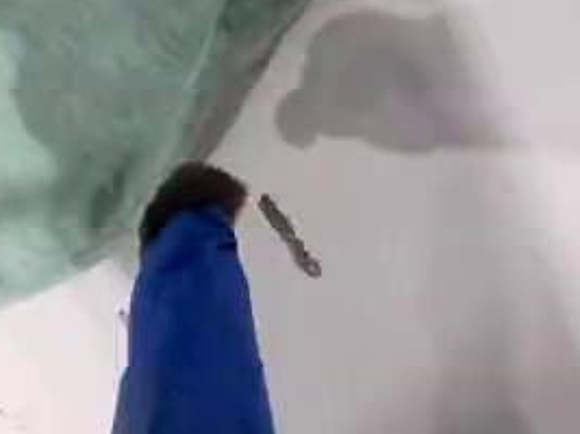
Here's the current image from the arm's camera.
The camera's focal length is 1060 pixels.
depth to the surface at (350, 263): 18.8 centimetres
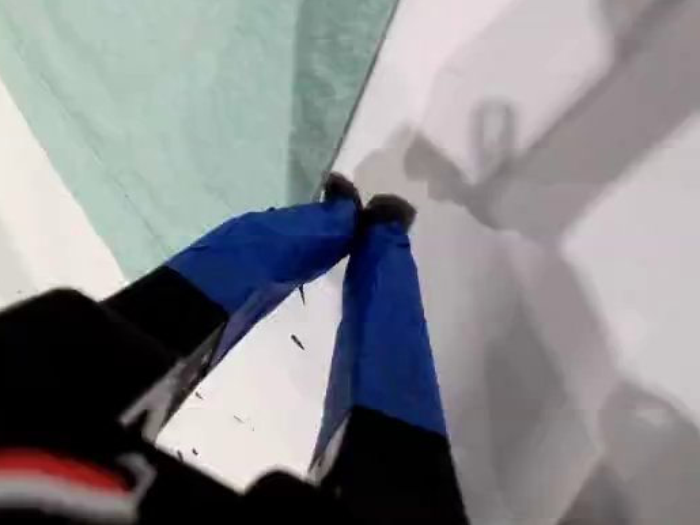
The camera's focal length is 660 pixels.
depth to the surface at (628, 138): 15.6 centimetres
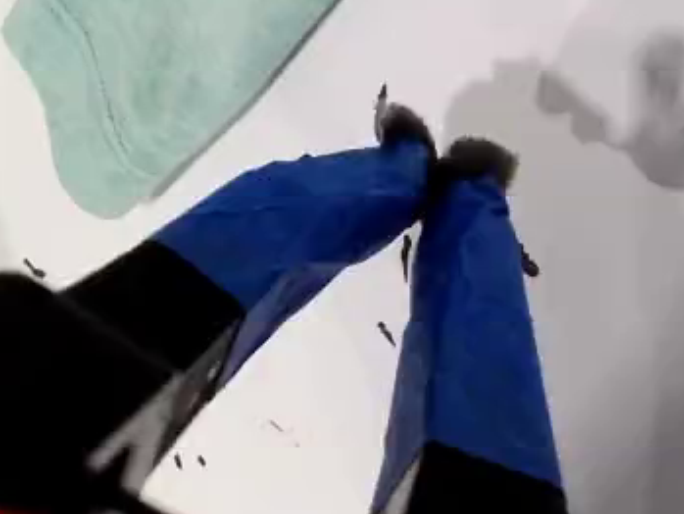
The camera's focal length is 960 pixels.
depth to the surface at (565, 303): 19.2 centimetres
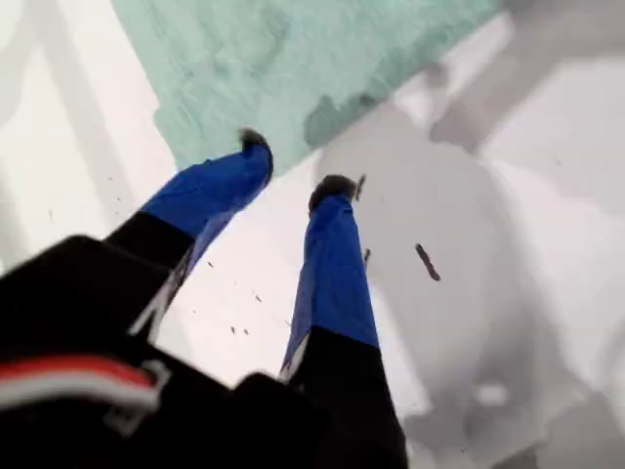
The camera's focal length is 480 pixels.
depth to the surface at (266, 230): 25.0 centimetres
